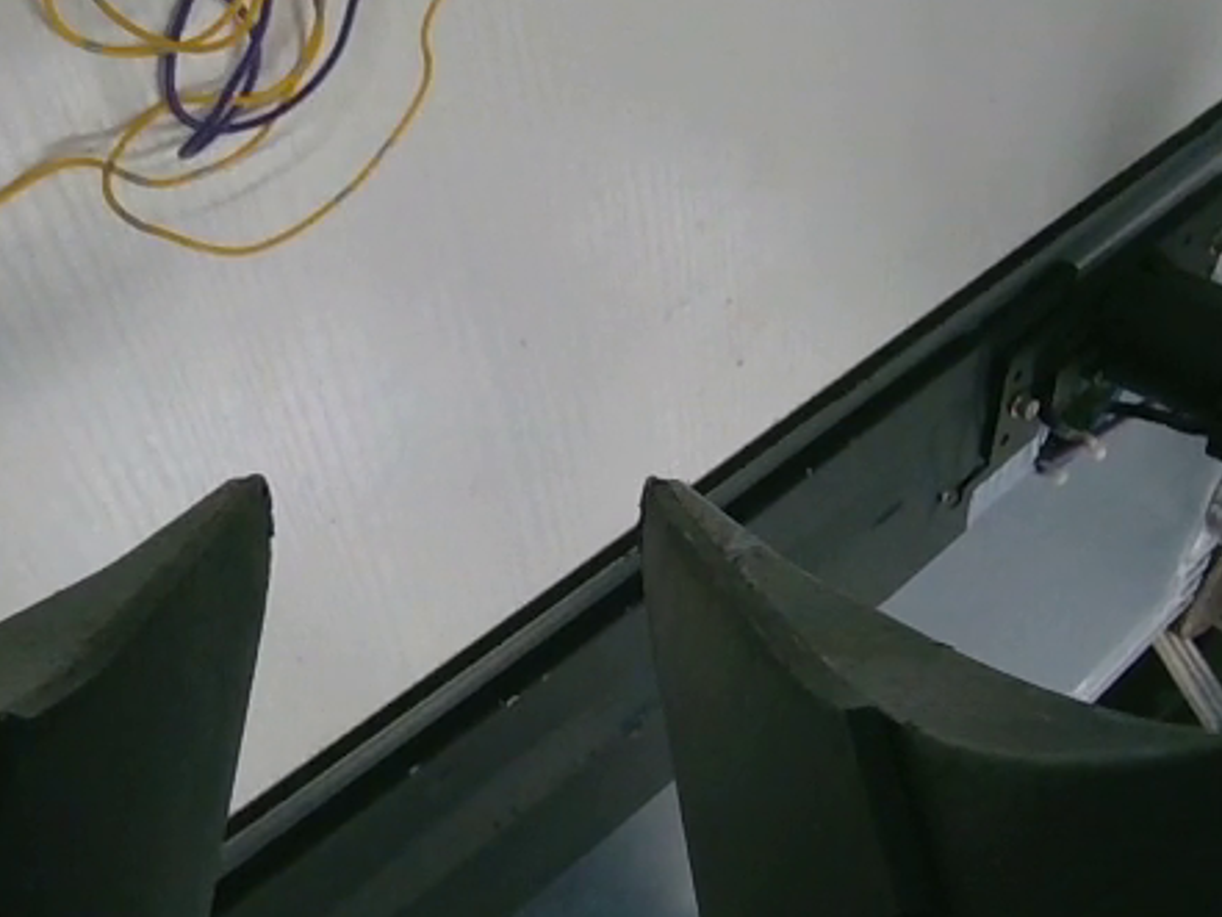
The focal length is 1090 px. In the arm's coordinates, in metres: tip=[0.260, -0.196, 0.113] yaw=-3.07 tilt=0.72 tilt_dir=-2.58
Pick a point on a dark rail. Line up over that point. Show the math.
Dark rail: at (901, 428)
Where the gripper would land: (155, 251)
Gap right in the image ≈ 0.299 m
Gap up in the image ≈ -0.168 m
Image right, in the arm's axes = (cos(yaw), sin(yaw)) = (cos(-3.07), sin(-3.07)) = (-0.997, -0.072)
Image up, in the arm's axes = (-sin(yaw), cos(yaw)) = (0.072, -0.997)
Move = gap right × image right + gap up × image up = 0.299 × (-0.997, -0.072) + (-0.168) × (0.072, -0.997) = (-0.310, 0.146) m
Target = tip + move = (0.260, -0.196) + (-0.310, 0.146) = (-0.050, -0.050) m
Distance to move = √((-0.310)² + 0.146²) = 0.343 m
Already lined up (within 0.02 m)? 0.343 ≥ 0.02, so no
